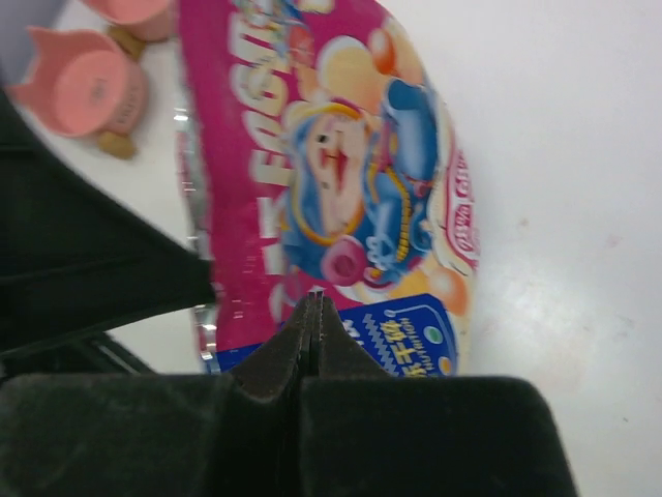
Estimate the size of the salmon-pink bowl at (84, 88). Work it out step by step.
Real size ~ 13.4 cm
Opposite edges: (32, 66), (144, 107)
Size in pixels = sqrt((144 - 32)**2 + (107 - 66)**2) = 119 px
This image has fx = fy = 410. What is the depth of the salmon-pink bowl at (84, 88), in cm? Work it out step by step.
Distance from the camera = focal length * real size / size in pixels = 410 * 13.4 / 119 = 46.2 cm
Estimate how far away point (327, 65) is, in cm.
21.7
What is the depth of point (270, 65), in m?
0.188
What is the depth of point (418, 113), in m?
0.278
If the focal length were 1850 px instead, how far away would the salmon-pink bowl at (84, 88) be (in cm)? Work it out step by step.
Distance from the camera = focal length * real size / size in pixels = 1850 * 13.4 / 119 = 208.3 cm
